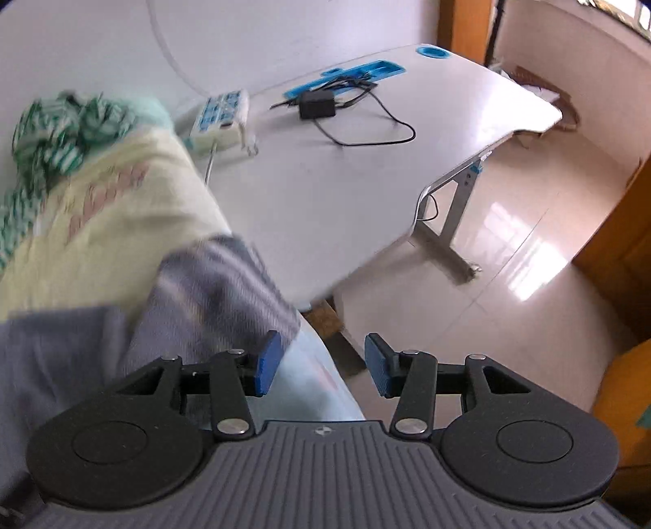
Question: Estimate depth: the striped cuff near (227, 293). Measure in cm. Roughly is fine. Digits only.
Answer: 19

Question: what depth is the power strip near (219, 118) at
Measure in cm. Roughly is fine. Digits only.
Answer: 49

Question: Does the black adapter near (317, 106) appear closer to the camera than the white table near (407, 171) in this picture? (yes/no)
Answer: No

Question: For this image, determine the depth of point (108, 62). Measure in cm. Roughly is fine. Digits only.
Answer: 35

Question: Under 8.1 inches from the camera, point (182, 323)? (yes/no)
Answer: Yes

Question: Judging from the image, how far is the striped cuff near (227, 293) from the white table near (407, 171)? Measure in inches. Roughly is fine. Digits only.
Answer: 13

